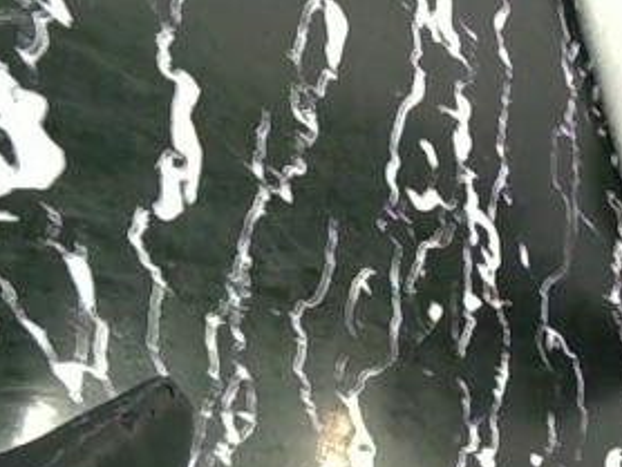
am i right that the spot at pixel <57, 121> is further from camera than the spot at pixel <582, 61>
No.
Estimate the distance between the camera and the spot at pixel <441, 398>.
~36.6 centimetres.
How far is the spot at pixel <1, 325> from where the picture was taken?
~28.3 centimetres.
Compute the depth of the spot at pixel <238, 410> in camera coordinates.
~31.9 centimetres.
